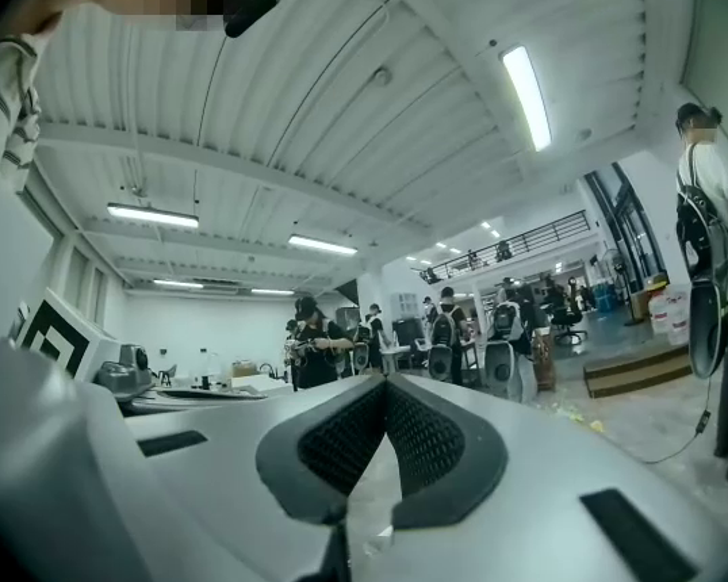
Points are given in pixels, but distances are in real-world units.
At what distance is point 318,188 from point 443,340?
2389 millimetres

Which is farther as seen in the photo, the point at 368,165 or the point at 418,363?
the point at 418,363

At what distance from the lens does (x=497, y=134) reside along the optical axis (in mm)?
1475

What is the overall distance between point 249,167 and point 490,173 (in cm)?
278.3

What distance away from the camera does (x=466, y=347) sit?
2.671m

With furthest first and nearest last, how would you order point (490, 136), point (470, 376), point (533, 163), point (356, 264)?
point (356, 264), point (470, 376), point (533, 163), point (490, 136)

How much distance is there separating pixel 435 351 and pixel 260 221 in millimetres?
3020

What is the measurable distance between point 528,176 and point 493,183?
548mm

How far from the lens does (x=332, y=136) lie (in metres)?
1.523

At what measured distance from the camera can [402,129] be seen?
1.491 m

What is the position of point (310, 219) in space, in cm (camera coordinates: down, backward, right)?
(-103.0, -286.4, -79.9)

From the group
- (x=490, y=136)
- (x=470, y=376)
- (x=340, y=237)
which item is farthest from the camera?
(x=340, y=237)

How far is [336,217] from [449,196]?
168.5 centimetres

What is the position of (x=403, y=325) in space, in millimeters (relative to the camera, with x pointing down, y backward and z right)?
(718, -4130, 812)

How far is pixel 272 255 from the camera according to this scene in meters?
3.547

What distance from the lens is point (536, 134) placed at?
1104 millimetres

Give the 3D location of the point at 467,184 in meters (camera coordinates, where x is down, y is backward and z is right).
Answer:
(-1.424, -2.308, 1.377)

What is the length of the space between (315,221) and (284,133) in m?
1.522

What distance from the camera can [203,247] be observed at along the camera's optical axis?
9.053 feet

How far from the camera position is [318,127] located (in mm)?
1420

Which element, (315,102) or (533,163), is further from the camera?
(533,163)

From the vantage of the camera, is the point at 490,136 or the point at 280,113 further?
the point at 490,136

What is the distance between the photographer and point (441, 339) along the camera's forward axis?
2509 millimetres
